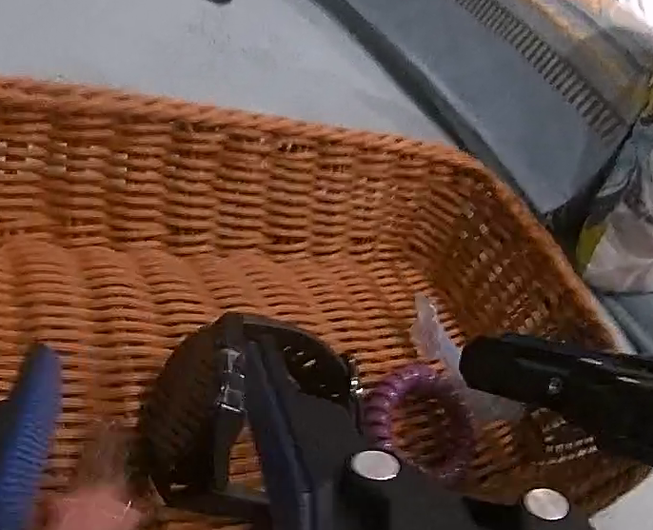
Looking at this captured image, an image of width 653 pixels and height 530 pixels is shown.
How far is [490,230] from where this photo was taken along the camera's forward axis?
1.002ft

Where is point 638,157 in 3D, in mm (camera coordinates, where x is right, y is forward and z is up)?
(285, 464, 84)

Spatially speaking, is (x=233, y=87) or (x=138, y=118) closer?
(x=138, y=118)

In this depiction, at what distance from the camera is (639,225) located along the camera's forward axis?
0.467 metres

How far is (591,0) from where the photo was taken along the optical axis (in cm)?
59.2

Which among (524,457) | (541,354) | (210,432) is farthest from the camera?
(524,457)

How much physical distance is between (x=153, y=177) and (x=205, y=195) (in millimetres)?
25

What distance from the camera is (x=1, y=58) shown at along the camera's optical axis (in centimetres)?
31.9

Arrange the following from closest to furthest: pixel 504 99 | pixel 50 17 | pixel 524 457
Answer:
pixel 524 457
pixel 50 17
pixel 504 99

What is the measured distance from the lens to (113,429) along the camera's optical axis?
6.48 inches

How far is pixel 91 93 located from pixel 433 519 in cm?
19.2

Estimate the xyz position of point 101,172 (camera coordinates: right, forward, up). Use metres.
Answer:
(-0.087, 0.215, 0.036)

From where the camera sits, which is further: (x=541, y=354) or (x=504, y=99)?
(x=504, y=99)

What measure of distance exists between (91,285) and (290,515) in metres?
0.149

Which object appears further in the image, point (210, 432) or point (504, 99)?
point (504, 99)

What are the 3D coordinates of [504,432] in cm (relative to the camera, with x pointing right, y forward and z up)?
(8.2, 24.4, -7.3)

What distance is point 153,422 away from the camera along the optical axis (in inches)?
6.19

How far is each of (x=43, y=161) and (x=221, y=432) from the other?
13.0 centimetres

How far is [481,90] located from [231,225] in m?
0.463

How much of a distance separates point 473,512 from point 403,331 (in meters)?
0.186

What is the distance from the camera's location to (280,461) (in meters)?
0.092

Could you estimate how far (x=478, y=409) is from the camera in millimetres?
237

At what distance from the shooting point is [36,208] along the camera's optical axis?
0.207 m
